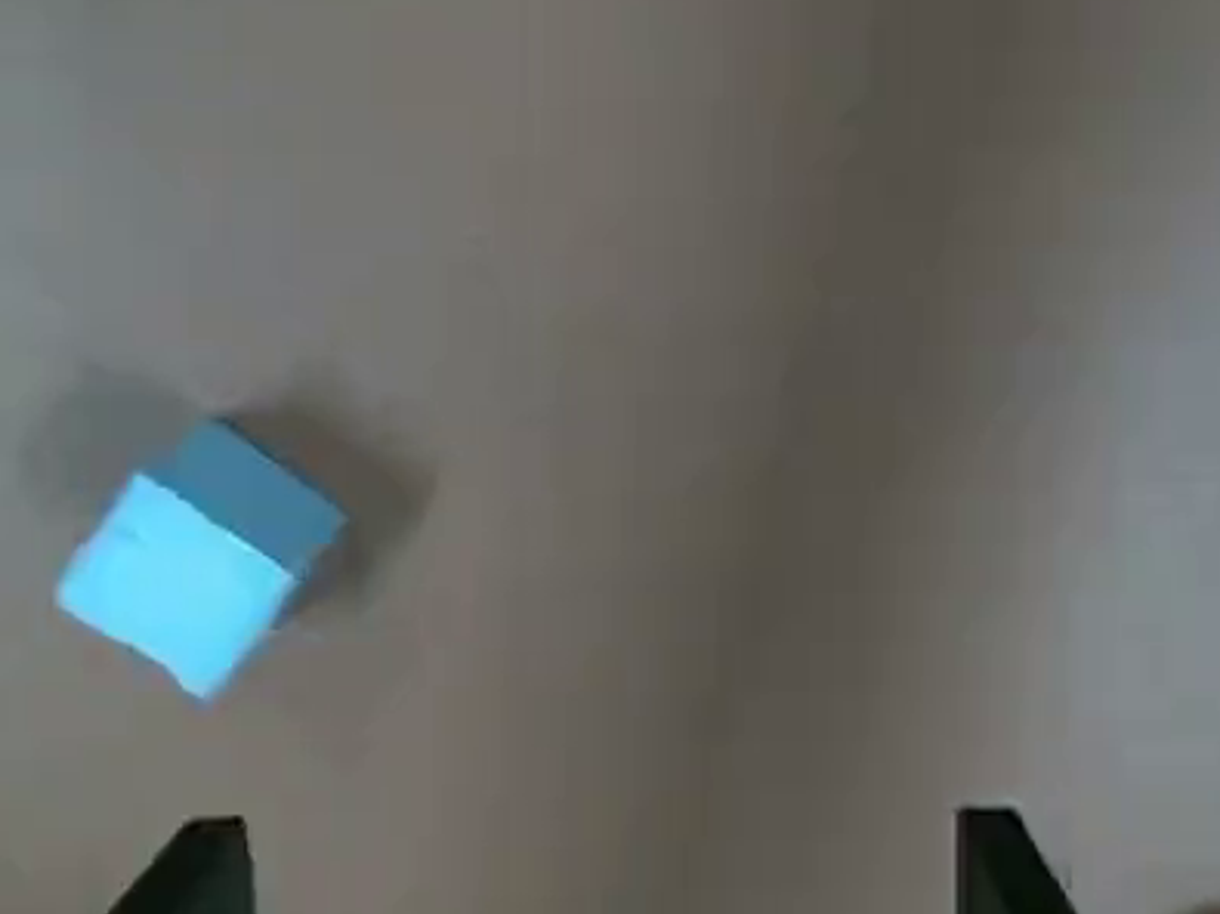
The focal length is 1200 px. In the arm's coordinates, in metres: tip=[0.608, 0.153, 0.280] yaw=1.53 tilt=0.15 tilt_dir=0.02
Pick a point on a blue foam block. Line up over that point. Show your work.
Blue foam block: at (214, 535)
Spot straight below the gripper: (650, 348)
Offset right in the picture ≈ -0.137 m
Offset up in the picture ≈ -0.045 m
Picture right, in the arm's axes = (cos(yaw), sin(yaw)) = (cos(1.53), sin(1.53)) = (0.041, 0.999)
Picture up, in the arm's axes = (-sin(yaw), cos(yaw)) = (-0.999, 0.041)
Move = offset right · picture right + offset up · picture up = -0.137 · (0.041, 0.999) + (-0.045) · (-0.999, 0.041) = (0.039, -0.139) m
New position = tip + move = (0.608, 0.153) + (0.039, -0.139) = (0.647, 0.014) m
Length of the move = √(0.039² + (-0.139)²) = 0.144 m
Lined up before moving (within 0.02 m)? 0.144 ≥ 0.02, so no
